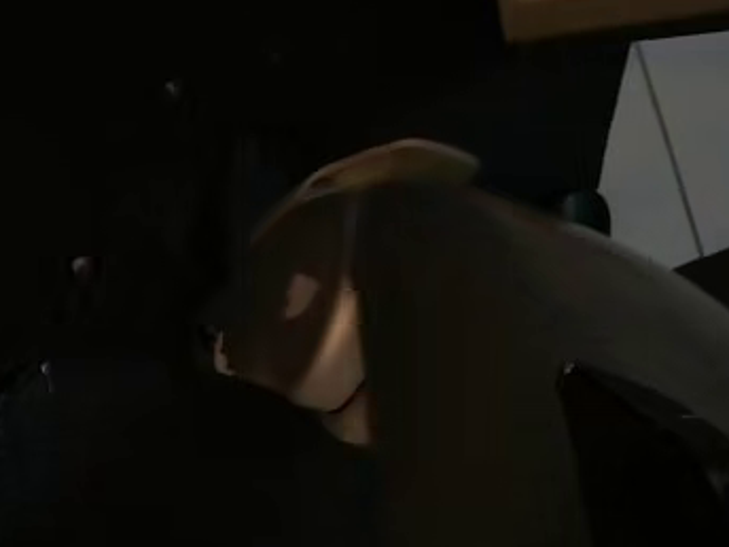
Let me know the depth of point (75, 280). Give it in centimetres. I'd say 55.1 cm.
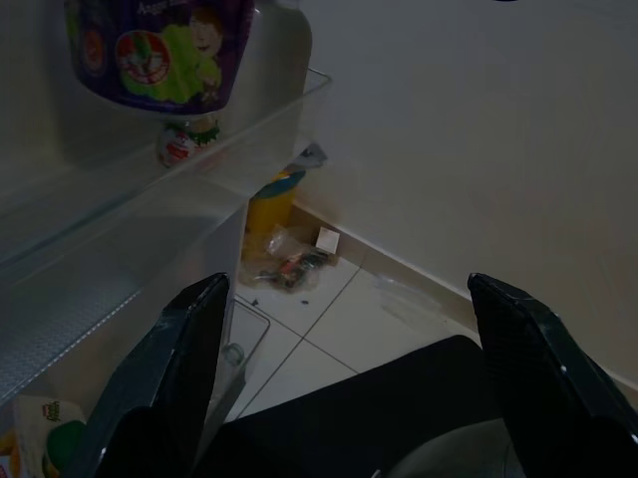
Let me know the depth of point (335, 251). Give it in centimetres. I'd say 117.3 cm.
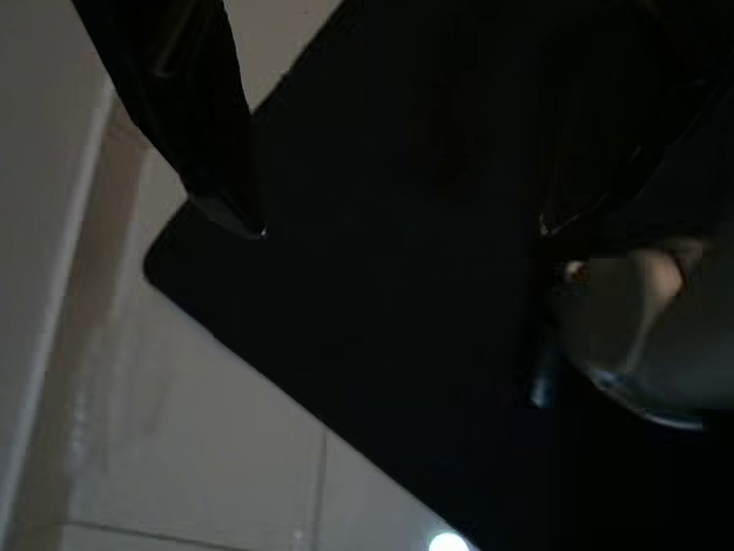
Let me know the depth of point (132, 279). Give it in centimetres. I'd say 64.2 cm.
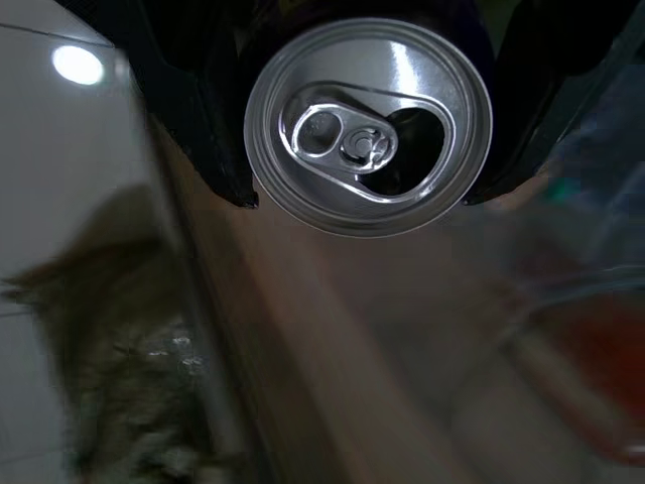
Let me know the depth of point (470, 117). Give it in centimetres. I'd say 8.0 cm.
